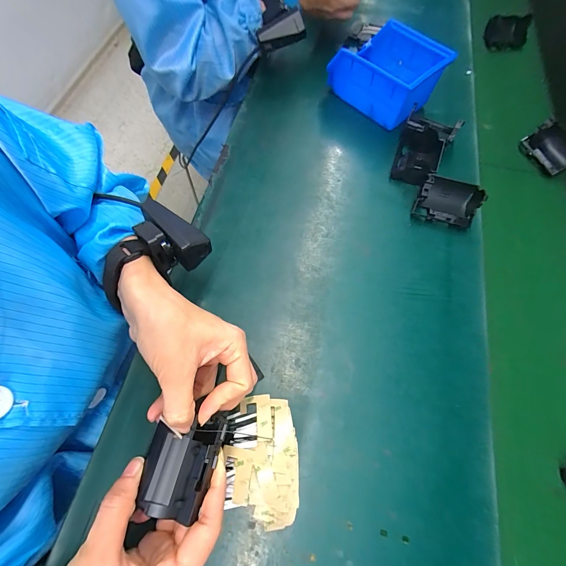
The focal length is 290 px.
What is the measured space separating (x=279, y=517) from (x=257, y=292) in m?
0.20

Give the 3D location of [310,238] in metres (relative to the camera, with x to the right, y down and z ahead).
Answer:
(0.034, -0.056, 0.354)

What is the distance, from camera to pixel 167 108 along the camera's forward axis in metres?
0.59

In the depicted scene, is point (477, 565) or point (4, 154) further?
point (477, 565)

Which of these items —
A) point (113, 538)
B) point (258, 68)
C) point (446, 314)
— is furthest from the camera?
point (258, 68)

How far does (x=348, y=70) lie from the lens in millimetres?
403

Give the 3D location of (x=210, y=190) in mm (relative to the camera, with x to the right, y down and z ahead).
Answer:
(-96, -122, 377)

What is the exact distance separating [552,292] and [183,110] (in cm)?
68.2

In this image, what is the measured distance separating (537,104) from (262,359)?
0.66 metres

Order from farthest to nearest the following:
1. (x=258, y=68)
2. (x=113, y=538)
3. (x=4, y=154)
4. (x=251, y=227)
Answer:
1. (x=258, y=68)
2. (x=251, y=227)
3. (x=4, y=154)
4. (x=113, y=538)

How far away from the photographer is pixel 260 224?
14.32 inches

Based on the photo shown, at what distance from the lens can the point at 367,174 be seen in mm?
397

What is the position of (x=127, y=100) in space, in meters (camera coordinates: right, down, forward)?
(-0.850, -0.992, 1.557)

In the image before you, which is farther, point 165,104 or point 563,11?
point 563,11

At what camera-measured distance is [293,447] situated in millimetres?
249

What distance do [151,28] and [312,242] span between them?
0.38 meters

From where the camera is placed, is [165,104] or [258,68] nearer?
[258,68]

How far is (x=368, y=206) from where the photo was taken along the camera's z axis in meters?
0.38

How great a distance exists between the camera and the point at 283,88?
1.527ft

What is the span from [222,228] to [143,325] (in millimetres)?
184

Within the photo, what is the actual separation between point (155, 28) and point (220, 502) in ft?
1.83

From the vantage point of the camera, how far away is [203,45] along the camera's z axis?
419 millimetres

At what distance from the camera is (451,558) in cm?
23.4
